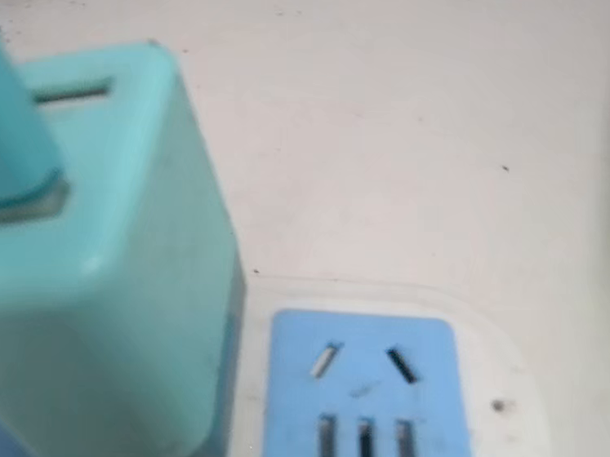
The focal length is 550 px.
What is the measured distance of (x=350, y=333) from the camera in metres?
0.10

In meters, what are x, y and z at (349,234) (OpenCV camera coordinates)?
(0.012, 0.003, 0.159)

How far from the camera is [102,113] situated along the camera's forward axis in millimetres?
72

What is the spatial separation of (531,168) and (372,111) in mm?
54

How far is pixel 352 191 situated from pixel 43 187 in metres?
0.12

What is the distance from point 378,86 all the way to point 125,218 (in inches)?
6.31

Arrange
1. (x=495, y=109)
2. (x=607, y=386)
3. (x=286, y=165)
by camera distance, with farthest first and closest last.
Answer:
(x=495, y=109)
(x=286, y=165)
(x=607, y=386)

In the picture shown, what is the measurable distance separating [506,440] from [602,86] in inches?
6.27

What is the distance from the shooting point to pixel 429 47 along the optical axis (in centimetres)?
22.7

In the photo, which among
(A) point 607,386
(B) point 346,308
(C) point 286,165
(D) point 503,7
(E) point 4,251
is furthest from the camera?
(D) point 503,7

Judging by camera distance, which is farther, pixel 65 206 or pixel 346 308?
pixel 346 308

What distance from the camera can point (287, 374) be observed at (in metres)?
0.10

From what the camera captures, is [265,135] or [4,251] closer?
[4,251]

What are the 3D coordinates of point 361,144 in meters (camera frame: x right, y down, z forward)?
(0.017, -0.024, 0.187)

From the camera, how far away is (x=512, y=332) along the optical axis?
0.14 meters

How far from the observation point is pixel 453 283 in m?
0.15

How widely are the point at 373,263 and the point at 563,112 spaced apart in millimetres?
97

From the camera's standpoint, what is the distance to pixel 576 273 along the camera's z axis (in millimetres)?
154

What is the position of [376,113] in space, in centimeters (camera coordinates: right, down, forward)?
(2.3, -3.5, 19.8)

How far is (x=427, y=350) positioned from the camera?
103 millimetres

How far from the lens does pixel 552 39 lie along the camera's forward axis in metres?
0.23

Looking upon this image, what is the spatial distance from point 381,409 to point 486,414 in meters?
0.02

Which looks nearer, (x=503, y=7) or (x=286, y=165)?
(x=286, y=165)
